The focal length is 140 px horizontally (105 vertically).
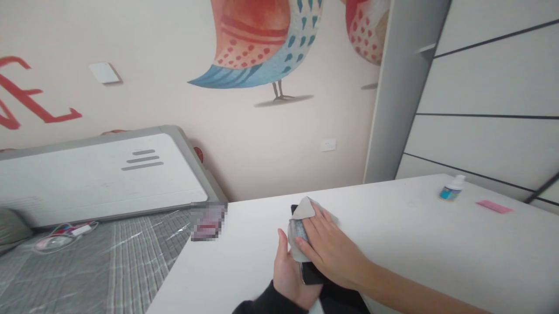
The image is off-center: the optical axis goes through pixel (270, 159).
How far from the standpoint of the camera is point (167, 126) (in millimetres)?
610

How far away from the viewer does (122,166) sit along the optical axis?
675mm

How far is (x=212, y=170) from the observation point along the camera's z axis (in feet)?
2.869

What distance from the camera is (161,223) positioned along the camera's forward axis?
0.714 metres

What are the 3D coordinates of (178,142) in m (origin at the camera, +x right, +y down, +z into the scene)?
(-0.424, -0.104, 0.636)

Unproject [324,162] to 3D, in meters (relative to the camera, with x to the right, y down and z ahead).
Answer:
(0.354, 0.033, 0.914)

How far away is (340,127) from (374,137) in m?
0.207

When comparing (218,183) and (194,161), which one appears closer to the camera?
(194,161)

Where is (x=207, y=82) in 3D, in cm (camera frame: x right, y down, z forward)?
(-28.6, -45.9, 62.2)

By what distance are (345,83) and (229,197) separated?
3.640 ft

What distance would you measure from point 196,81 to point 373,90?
84.7cm

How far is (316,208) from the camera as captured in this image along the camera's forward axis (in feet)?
1.036

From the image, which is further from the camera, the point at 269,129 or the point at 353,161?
the point at 353,161

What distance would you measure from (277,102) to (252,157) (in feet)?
1.378

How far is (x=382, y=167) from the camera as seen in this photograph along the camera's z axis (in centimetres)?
85.1

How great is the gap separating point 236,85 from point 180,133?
0.395 meters

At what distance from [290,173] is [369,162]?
513 millimetres

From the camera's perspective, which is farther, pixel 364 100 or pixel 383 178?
pixel 383 178

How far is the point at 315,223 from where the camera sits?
0.933 feet

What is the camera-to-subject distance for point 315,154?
0.879 m

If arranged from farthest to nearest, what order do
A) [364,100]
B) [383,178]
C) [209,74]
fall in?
[383,178] → [364,100] → [209,74]

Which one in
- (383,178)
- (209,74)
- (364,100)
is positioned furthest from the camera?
(383,178)

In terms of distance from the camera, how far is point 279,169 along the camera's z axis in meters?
0.918
